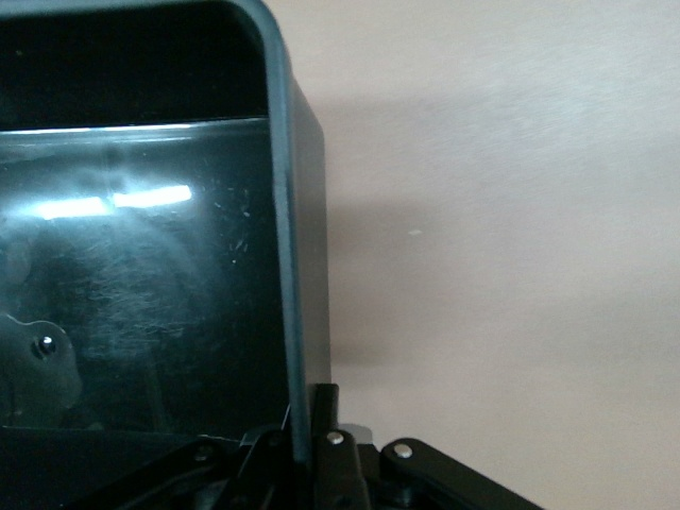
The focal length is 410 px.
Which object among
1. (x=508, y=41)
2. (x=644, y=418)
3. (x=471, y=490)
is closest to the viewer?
(x=471, y=490)

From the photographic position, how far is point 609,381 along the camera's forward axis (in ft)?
0.764

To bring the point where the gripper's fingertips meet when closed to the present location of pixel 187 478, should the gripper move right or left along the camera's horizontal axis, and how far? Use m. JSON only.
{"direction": "left", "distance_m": 0.027}

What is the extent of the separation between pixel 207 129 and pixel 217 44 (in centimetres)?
12.6

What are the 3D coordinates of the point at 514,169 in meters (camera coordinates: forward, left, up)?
(0.218, -0.092, 0.046)

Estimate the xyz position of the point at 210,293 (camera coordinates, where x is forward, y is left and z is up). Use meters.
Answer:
(0.250, 0.080, -0.023)

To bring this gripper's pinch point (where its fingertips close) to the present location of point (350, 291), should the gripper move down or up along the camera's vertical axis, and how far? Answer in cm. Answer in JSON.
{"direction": "up", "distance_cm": 3.9}

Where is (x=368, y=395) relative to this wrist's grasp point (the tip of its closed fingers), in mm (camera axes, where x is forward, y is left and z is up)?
(91, -27, -27)

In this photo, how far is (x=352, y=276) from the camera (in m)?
0.241

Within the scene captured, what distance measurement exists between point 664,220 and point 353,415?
20.6cm

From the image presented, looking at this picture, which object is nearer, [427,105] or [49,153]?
[427,105]

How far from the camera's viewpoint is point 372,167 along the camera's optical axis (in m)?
0.228

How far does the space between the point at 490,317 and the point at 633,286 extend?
77mm

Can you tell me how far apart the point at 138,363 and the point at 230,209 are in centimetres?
12.0

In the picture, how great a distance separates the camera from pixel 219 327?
0.253 m

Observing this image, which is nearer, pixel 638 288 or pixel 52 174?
pixel 638 288

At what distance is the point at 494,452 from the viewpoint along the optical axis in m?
0.251

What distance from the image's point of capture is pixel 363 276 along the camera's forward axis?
0.241 m

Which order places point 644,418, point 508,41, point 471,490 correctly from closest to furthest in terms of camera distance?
point 471,490 → point 508,41 → point 644,418

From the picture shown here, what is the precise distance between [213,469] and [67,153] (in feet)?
0.711

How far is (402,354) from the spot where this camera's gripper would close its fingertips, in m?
0.096

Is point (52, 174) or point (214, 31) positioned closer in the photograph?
point (214, 31)

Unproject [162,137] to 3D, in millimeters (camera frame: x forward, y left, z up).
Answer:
(230, 101, 67)

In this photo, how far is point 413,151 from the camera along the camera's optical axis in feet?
0.733

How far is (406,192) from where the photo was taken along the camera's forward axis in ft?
0.749

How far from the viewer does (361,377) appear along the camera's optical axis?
253 mm

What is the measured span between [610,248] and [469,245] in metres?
0.074
